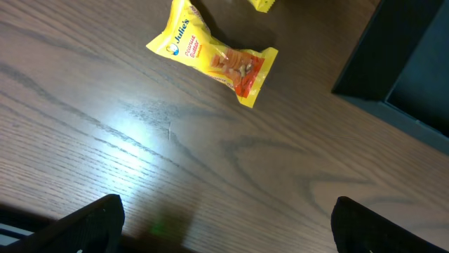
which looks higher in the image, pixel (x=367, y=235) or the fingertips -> The fingertips
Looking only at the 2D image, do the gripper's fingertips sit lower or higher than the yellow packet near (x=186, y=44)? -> Lower
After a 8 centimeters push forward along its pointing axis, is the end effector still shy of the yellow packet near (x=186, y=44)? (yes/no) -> Yes
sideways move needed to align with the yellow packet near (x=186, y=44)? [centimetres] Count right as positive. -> -3.7
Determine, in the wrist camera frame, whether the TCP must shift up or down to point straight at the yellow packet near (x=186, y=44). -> up
